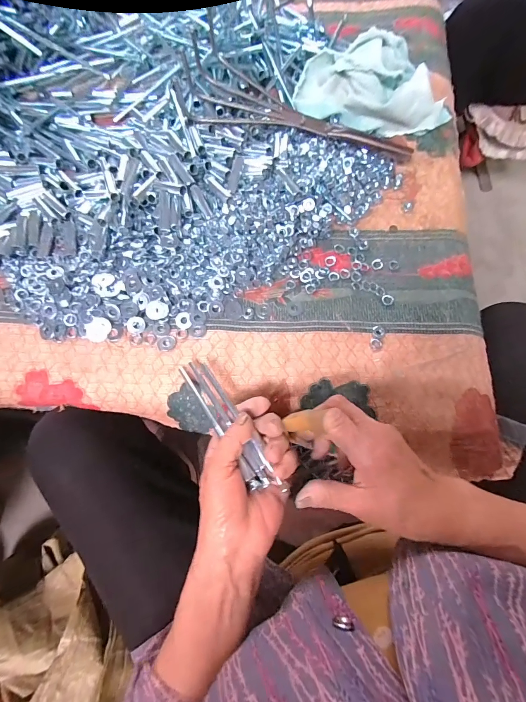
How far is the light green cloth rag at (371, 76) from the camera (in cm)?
42.8
